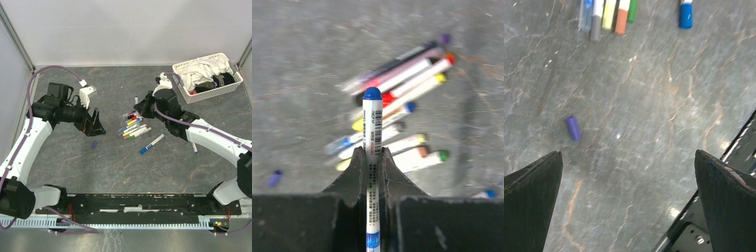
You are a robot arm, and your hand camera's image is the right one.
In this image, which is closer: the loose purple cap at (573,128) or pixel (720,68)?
the loose purple cap at (573,128)
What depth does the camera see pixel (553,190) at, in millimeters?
133 millimeters
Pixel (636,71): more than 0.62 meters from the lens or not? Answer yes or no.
no
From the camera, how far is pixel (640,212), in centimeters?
34.6 centimeters
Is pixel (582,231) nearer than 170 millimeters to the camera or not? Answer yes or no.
no
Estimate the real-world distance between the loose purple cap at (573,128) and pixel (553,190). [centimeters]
16.7 centimeters
